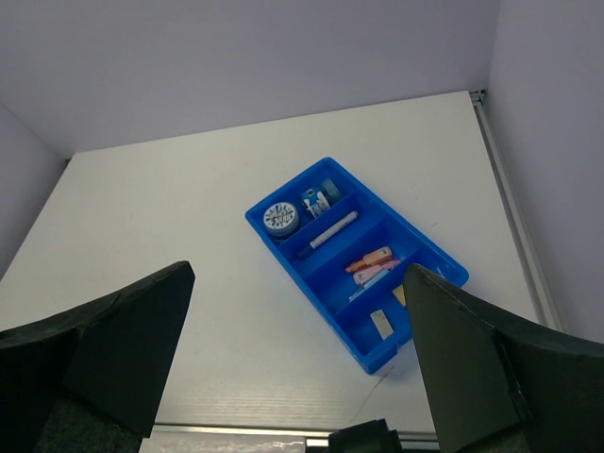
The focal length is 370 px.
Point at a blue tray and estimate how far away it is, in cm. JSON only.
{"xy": [319, 274], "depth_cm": 61.8}
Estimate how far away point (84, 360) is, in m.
0.080
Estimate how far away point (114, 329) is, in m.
0.092
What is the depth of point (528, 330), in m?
0.080
